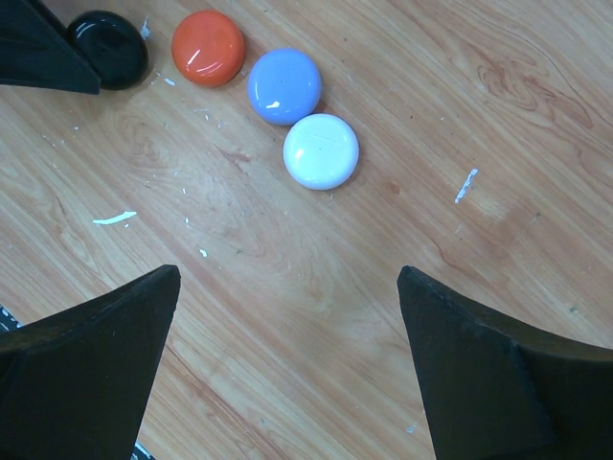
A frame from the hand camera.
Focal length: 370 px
What distance is point (478,264) from the camera at?
Answer:
Around 24.9 centimeters.
Give me the depth of point (479,85).
Answer:
Around 24.8 centimeters.
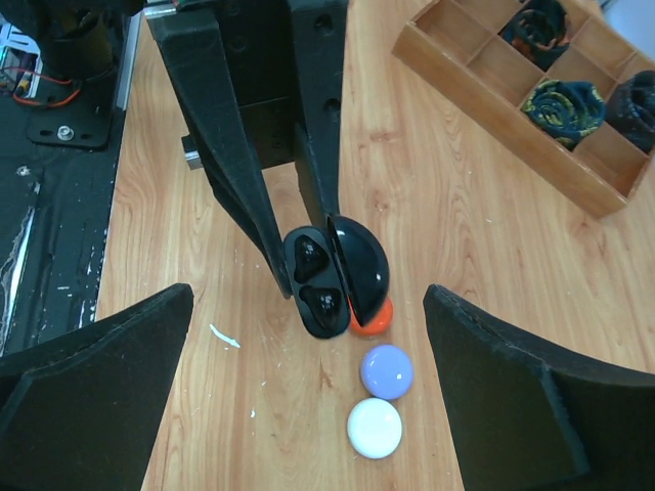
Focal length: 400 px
What distance is point (590,243) from the camera at?
Answer:
Around 49.5 centimeters.
Give me the depth of point (41,232).
Answer:
Around 35.3 centimeters.
